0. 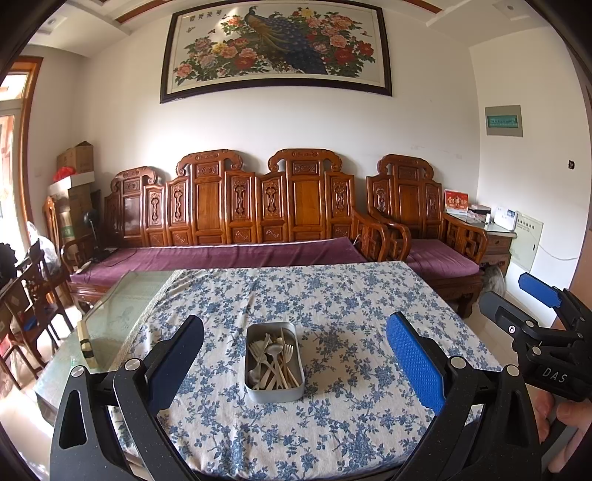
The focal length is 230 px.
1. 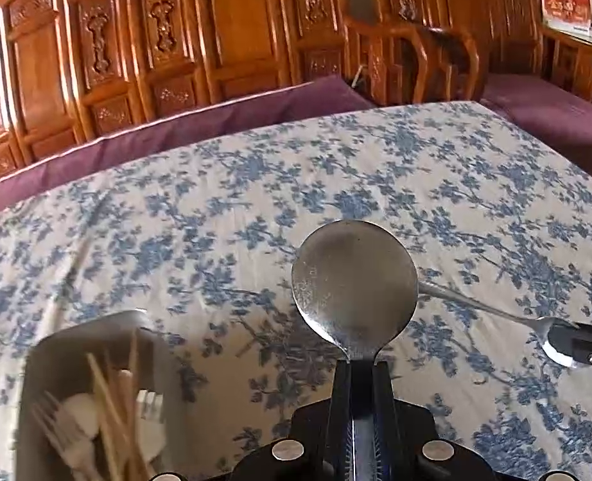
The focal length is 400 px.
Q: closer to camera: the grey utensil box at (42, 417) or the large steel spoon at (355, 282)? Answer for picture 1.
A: the large steel spoon
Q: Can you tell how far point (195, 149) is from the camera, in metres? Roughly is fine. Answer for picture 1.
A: 0.6 m
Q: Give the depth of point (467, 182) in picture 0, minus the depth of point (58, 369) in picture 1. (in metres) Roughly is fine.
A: 1.4 m
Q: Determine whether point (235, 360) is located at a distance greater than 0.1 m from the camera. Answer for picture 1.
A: yes
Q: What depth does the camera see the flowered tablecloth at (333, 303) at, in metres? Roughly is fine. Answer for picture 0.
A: 0.7 m
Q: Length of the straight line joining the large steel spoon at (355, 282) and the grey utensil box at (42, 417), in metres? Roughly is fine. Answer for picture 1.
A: 0.3 m
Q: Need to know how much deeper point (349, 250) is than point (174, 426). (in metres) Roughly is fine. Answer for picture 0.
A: 1.1 m
